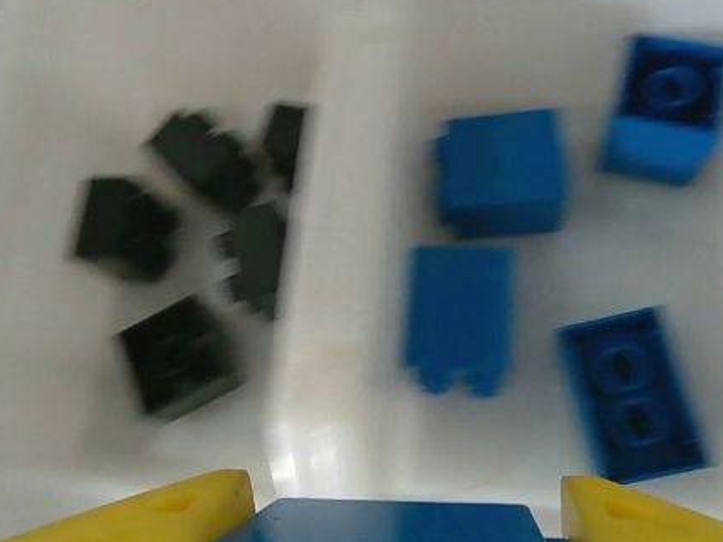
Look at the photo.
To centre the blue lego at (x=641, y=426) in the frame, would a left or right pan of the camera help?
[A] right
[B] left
A
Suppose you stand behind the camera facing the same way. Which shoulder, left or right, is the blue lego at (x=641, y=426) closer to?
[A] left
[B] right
B
